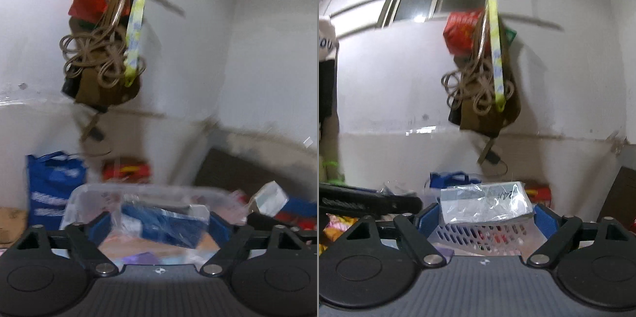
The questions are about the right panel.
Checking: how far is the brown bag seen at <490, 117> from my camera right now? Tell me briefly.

Maybe 26.0 inches.

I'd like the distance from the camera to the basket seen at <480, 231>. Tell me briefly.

Roughly 5.0 inches from the viewpoint.

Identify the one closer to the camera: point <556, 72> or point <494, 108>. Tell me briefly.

That's point <494, 108>.

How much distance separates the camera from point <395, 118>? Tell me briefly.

I'd estimate 35.2 inches.

